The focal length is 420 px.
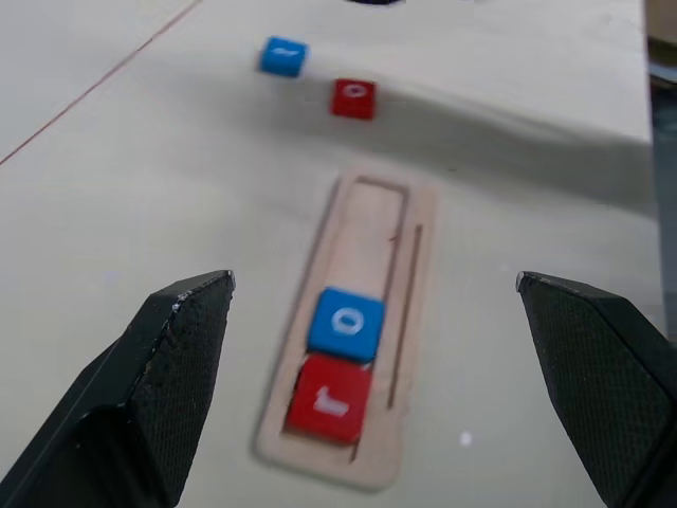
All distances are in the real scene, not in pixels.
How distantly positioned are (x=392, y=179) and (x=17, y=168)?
8.56 inches

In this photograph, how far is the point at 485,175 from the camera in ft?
0.891

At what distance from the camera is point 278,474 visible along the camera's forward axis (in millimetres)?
165

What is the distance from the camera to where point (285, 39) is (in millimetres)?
316

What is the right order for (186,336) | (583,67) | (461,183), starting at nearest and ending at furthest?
(186,336) < (461,183) < (583,67)

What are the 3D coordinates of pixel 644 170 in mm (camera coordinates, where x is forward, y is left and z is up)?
(293, -218, 61)

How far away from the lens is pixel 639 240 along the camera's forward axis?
0.255m

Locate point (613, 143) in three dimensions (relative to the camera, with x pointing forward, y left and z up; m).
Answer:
(0.306, -0.204, 0.084)

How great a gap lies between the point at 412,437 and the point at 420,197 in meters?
0.135

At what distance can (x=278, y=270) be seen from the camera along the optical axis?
0.715ft

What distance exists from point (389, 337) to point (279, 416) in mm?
62

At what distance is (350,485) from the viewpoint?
165 millimetres

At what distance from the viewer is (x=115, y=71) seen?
11.31 inches

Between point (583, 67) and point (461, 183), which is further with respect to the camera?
point (583, 67)

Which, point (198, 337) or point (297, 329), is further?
point (297, 329)

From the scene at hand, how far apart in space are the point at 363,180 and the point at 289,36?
0.162 meters

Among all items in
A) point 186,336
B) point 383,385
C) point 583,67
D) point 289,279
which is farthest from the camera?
point 583,67

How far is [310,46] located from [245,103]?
0.086 meters

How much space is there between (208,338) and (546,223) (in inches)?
9.06

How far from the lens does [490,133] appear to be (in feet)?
0.968

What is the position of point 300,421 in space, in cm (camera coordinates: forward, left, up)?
(16.9, 1.5, -6.8)

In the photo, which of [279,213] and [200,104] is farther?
[200,104]

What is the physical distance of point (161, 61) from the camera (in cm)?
30.1
